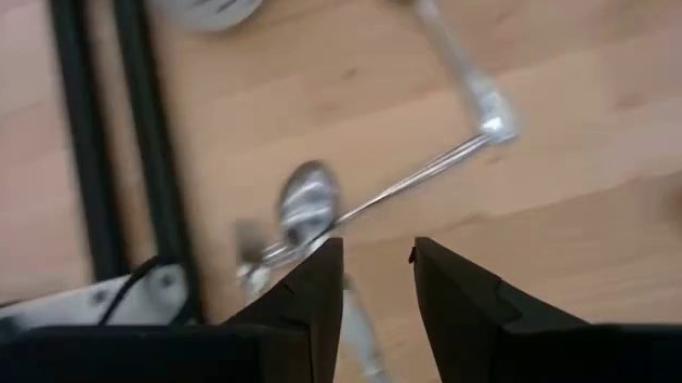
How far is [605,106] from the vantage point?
0.225 meters

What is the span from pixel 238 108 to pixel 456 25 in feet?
0.554

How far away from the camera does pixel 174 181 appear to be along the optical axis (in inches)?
10.36

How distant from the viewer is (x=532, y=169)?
229 millimetres

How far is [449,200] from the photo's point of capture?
23.6cm

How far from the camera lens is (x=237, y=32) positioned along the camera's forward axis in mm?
272

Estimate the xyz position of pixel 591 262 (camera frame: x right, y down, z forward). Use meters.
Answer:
(0.159, 0.045, 0.219)

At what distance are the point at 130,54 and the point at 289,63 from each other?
0.124m

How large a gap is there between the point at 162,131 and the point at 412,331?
0.767ft

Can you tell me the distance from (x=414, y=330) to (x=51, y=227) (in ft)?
0.965

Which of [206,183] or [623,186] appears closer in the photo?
[623,186]

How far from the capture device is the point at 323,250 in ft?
0.301

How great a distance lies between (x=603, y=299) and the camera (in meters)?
0.216

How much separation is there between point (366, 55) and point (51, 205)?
0.279m

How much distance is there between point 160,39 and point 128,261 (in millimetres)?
177

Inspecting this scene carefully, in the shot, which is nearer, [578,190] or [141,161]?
[578,190]

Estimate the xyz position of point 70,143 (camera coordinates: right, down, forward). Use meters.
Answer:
(-0.206, -0.037, 0.266)

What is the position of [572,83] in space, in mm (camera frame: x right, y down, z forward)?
(153, -71, 229)

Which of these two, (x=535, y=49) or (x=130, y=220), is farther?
(x=130, y=220)

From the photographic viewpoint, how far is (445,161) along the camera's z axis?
23.7 cm

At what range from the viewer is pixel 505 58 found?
237 mm
